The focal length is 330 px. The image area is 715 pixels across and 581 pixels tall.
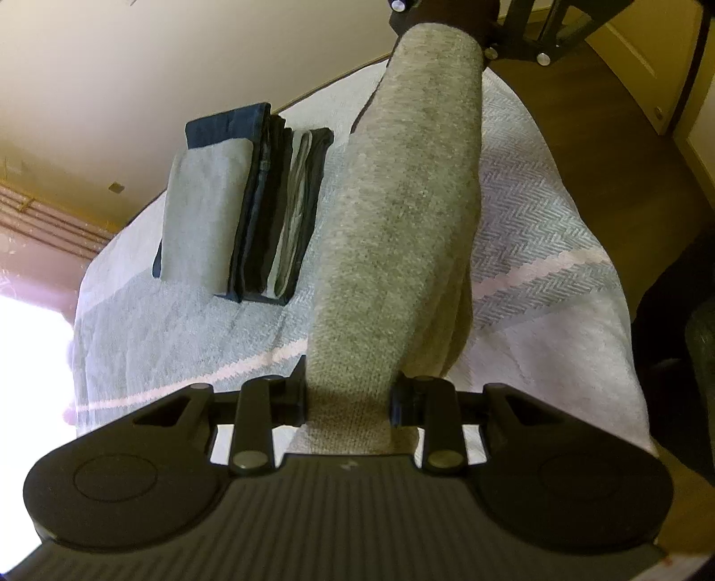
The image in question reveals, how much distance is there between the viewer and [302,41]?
1.080 m

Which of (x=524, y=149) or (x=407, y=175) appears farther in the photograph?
(x=524, y=149)

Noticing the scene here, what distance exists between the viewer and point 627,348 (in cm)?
32.6

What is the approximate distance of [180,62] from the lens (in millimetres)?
988

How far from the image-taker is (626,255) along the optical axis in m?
0.883

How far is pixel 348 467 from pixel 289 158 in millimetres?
507

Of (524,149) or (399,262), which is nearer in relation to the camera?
(399,262)

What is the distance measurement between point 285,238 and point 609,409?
1.700 ft

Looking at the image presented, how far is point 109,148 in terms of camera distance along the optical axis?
1225mm

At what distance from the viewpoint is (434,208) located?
0.112m

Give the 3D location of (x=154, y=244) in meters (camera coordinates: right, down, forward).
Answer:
(-0.502, -0.137, 0.714)

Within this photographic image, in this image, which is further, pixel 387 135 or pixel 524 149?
pixel 524 149

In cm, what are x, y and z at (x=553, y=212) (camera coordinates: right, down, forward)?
(27.0, -12.1, 39.1)

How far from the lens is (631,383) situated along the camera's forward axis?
1.035 ft

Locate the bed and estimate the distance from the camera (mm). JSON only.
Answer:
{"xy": [536, 215], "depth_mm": 404}

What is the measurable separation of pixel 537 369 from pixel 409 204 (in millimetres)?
369

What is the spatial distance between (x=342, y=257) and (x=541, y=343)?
37.6cm

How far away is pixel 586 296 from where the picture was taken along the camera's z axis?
360 mm
